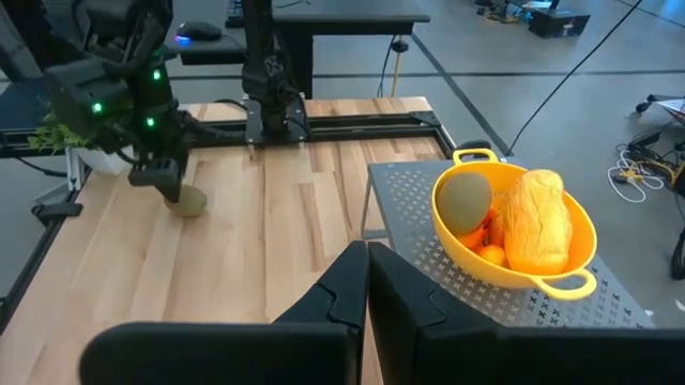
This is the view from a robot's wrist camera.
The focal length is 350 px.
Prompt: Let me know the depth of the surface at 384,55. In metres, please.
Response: ~3.29 m

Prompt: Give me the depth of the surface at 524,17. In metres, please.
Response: ~4.12 m

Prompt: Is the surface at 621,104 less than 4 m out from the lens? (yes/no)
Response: yes

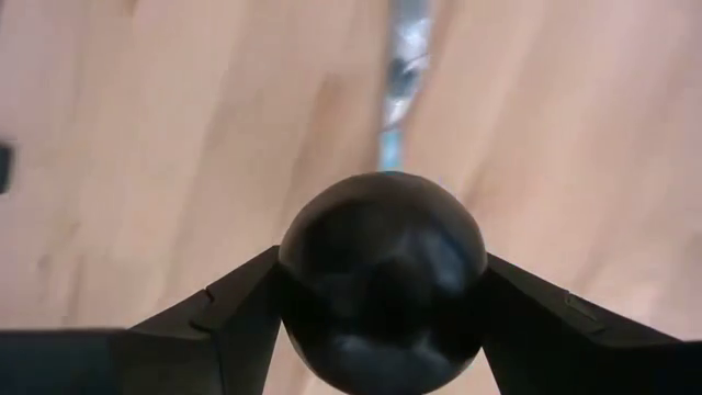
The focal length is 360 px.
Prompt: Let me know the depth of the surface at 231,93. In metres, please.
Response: ~0.17 m

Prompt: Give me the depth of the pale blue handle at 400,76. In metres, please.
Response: ~0.18 m

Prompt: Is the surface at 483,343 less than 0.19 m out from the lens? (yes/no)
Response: yes

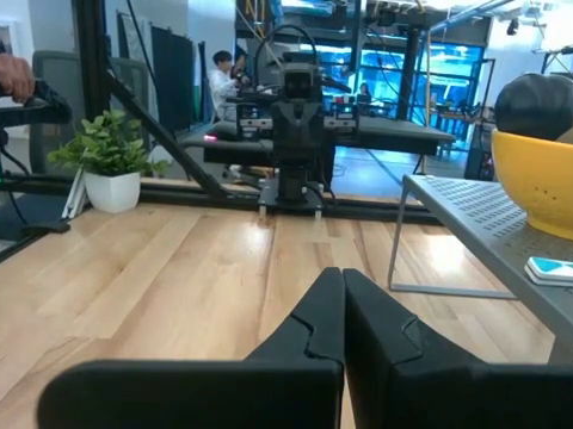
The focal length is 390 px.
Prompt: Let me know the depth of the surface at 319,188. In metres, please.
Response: ~0.81 m

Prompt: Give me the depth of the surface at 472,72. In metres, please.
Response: ~4.84 m

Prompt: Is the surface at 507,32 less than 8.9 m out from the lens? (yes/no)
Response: yes

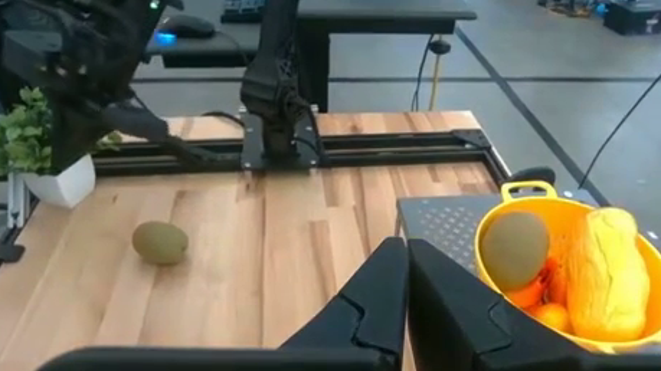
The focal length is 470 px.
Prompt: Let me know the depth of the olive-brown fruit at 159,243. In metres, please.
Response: ~0.62 m

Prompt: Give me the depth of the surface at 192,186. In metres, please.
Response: ~0.77 m

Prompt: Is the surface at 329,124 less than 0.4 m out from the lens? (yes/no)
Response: no

